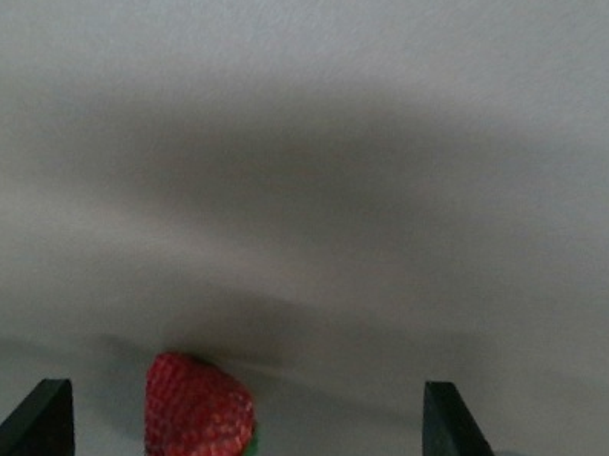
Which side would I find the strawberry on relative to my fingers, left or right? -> left
